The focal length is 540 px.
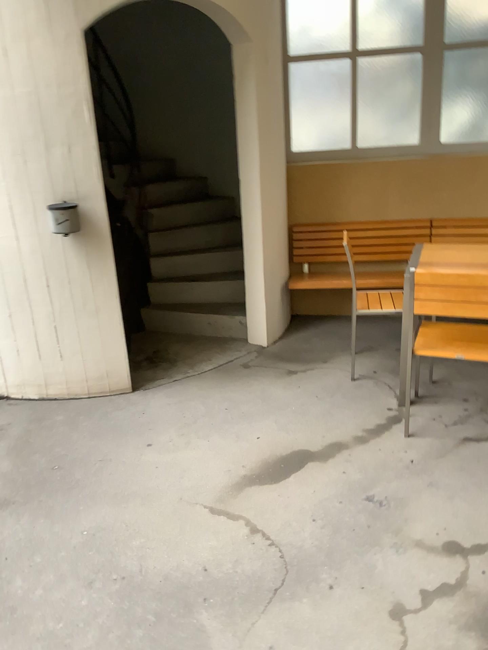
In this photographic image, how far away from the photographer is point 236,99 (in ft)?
11.3

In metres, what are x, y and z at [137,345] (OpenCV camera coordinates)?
(-0.80, 0.21, 4.08)

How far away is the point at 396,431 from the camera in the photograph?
8.73 ft

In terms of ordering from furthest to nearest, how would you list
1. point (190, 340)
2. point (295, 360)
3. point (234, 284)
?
point (234, 284), point (190, 340), point (295, 360)

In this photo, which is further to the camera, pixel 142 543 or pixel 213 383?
pixel 213 383

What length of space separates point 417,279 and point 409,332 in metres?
0.39

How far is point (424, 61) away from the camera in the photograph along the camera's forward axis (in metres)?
3.97

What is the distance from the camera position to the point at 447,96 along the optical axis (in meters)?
4.02

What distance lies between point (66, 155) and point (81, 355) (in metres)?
1.14

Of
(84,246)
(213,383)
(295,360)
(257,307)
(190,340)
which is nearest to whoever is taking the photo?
(84,246)

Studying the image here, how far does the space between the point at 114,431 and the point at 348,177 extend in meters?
2.65

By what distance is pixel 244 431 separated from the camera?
9.06ft

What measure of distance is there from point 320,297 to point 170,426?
2.09m

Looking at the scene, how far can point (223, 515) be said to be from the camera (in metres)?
2.14

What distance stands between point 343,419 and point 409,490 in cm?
64

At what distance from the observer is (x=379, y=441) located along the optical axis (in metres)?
2.59

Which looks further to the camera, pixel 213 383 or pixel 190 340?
pixel 190 340

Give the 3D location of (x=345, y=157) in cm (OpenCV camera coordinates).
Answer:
(80, -125, 421)

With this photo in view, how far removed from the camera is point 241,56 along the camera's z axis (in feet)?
11.0

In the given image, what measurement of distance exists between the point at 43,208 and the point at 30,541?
5.52 feet

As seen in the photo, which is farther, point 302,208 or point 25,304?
point 302,208

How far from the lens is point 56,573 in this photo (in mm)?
1893

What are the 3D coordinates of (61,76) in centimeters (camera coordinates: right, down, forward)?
(-92, -122, 272)
